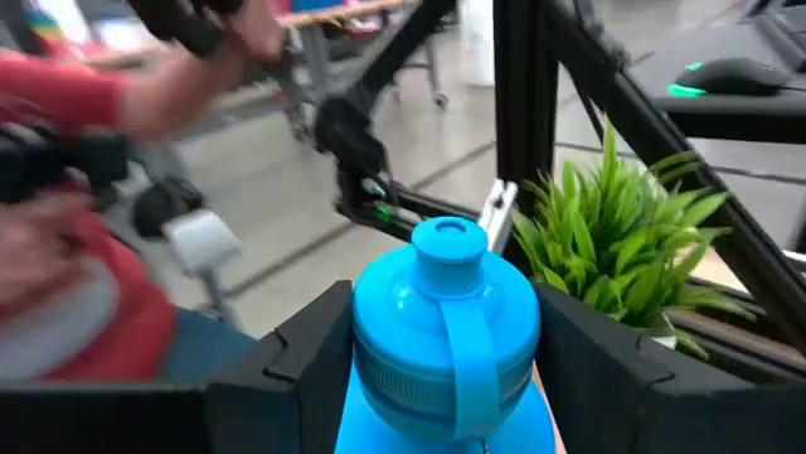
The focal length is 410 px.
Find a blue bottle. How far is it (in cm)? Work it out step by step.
Pixel: (446, 397)
Edges: (355, 336), (538, 336)
Size in pixels = 538 − 355 = 183 px
Actual size ≈ 3.9 cm
Depth = focal length × actual size / size in pixels = 410 × 3.9 / 183 = 8.7 cm
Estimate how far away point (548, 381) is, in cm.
9.1
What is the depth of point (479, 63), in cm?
399.9
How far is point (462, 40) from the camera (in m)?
4.061
